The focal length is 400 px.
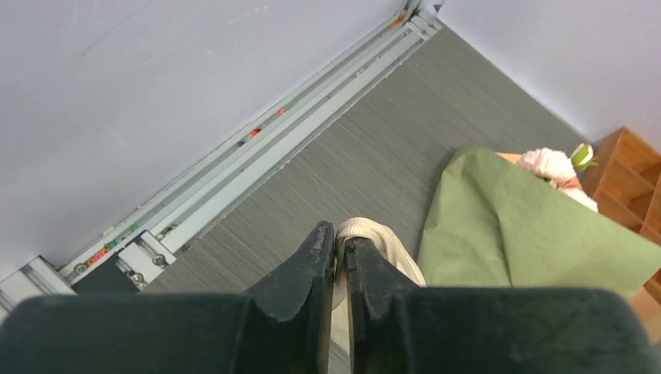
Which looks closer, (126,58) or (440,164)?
(126,58)

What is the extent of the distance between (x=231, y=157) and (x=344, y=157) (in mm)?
155

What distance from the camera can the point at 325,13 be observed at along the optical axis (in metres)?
0.533

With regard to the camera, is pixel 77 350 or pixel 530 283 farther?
pixel 530 283

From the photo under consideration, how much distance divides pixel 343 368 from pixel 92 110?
35.3 cm

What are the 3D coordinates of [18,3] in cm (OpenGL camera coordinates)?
(-17.5, 10.3, -22.6)

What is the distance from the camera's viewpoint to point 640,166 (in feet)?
2.230

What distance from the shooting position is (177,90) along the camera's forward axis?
0.398m

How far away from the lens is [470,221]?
1.583 feet

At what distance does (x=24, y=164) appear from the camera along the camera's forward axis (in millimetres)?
310

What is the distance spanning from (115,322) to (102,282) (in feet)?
1.531

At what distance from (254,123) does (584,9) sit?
1.783 feet

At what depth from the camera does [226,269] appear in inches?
17.73

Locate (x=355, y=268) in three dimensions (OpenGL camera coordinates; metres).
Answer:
(0.006, -0.020, -0.098)

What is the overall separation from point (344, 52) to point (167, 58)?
0.389 metres

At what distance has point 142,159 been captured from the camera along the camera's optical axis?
436mm

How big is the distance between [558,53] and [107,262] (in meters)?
0.748

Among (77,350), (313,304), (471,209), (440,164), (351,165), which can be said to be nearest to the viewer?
(77,350)

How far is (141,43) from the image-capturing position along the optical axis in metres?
0.317

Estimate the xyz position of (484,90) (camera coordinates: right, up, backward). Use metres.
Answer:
(0.273, 0.172, -0.689)

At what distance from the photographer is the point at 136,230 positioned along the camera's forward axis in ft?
1.548

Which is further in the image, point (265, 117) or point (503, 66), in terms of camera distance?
point (503, 66)

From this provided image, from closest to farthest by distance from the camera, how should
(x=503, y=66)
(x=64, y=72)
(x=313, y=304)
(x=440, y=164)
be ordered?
1. (x=313, y=304)
2. (x=64, y=72)
3. (x=440, y=164)
4. (x=503, y=66)
